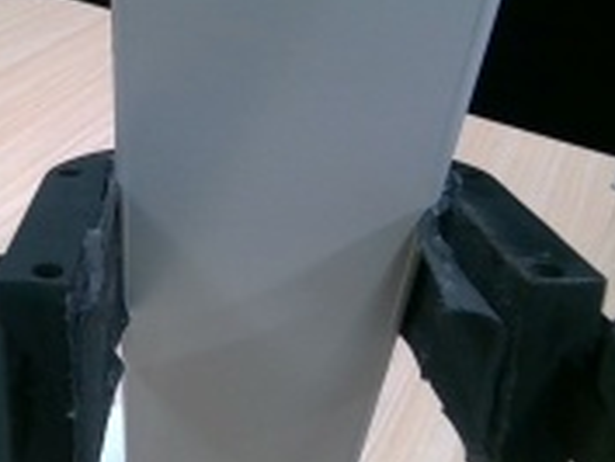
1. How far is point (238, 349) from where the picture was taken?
0.110 metres
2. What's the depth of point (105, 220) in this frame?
0.088 metres
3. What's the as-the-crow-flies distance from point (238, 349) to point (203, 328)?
0.007 metres
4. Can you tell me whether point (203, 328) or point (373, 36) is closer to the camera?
Point (373, 36)
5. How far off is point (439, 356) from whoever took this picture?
0.091 metres
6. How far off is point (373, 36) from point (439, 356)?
0.037 metres
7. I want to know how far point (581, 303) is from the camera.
0.077 metres
